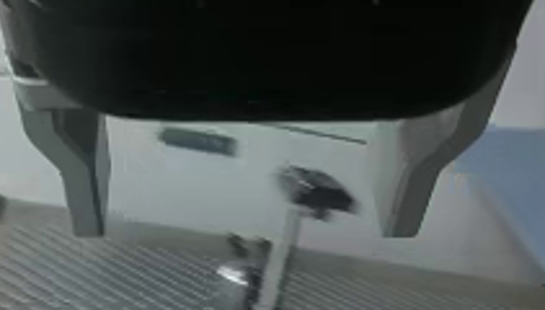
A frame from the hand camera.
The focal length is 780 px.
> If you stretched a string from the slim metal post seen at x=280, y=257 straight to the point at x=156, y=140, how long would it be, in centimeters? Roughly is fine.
~58 centimeters
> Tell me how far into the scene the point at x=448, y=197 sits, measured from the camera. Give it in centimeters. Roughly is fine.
~125 centimeters
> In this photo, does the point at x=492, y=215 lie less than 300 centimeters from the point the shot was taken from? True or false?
True
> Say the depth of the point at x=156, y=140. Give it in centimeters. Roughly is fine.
~112 centimeters
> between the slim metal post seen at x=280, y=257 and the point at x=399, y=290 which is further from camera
The point at x=399, y=290
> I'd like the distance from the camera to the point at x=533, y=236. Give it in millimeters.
~1041 millimeters
